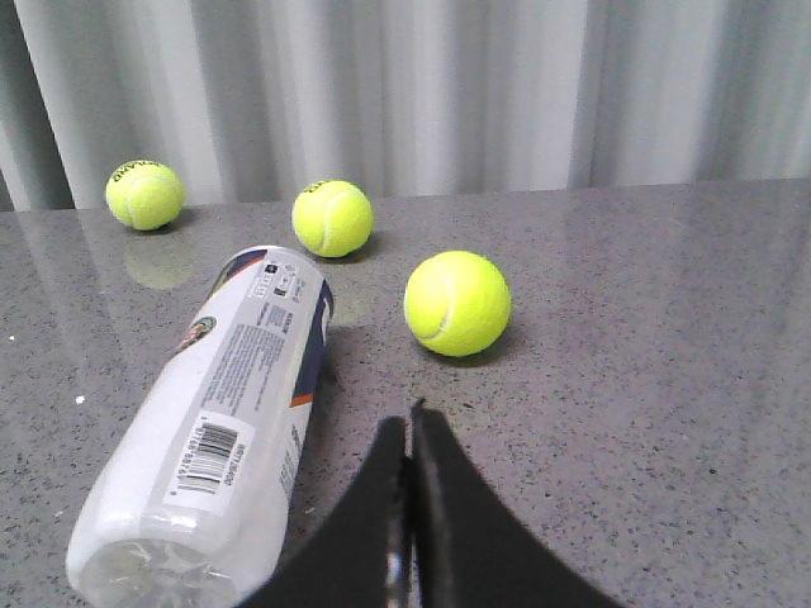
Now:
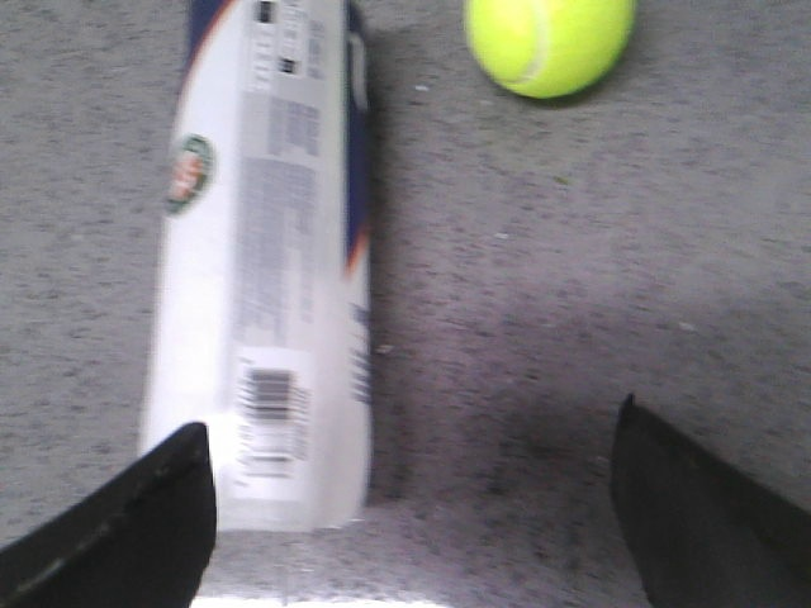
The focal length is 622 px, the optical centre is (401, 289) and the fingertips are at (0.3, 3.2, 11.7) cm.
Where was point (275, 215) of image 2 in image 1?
[248, 351]
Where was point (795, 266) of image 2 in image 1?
[648, 458]
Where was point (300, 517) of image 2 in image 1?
[214, 531]
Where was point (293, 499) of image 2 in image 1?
[212, 511]
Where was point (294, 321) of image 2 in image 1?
[246, 406]
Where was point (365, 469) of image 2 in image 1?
[276, 539]
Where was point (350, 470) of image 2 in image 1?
[264, 528]
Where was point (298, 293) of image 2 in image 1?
[253, 393]
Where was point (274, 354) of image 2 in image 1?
[226, 419]
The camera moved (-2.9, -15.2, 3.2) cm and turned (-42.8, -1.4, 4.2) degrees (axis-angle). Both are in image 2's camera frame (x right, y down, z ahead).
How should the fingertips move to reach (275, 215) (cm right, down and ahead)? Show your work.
Same point in image 1: (248, 351)
Lens distortion: small
Without the rotation = (248, 351) rotated by (42.8, 1.4, -4.2) degrees = (216, -164)
Disparity in y = -164 − 215 = -379 px
Pixels from centre = -164 − 289 = -453 px
Depth = (focal length × move down − pixels from centre × move ahead) ÷ disparity = (622 × (-15.2) − (-453) × 3.2) ÷ (-379) = (-9454.4 − (-1449.6)) ÷ (-379) = -8004.8 ÷ (-379) = 21.1 cm
Right of the camera = (x − centre x) × depth ÷ focal length = (275 − 401) × 21.1 ÷ 622 = -4.3 cm
Down from the camera = (y − centre y) × depth ÷ focal length = (215 − 289) × 21.1 ÷ 622 = -2.5 cm
From the fingertips = (right, down, depth) − fingertips = (-4.3, -2.5, 21.1) − (0.3, 3.2, 11.7) = (-4.6, -5.7, 9.4) cm
Would the fingertips close on that exact spot? no
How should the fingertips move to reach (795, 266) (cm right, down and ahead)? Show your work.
Same point in image 1: (648, 458)
Lens distortion: small
Without the rotation = (648, 458) rotated by (42.8, 1.4, -4.2) degrees = (687, -60)
Disparity in y = -60 − 266 = -326 px
Pixels from centre = -60 − 289 = -349 px
Depth = (focal length × move down − pixels from centre × move ahead) ÷ disparity = (622 × (-15.2) − (-349) × 3.2) ÷ (-326) = (-9454.4 − (-1116.8)) ÷ (-326) = -8337.6 ÷ (-326) = 25.6 cm
Right of the camera ≈ 16.0 cm
Down from the camera ≈ -0.9 cm
From the fingertips = (right, down, depth) − fingertips = (16.0, -0.9, 25.6) − (0.3, 3.2, 11.7) = (15.7, -4.1, 13.9) cm
Would the fingertips close on that exact spot? no
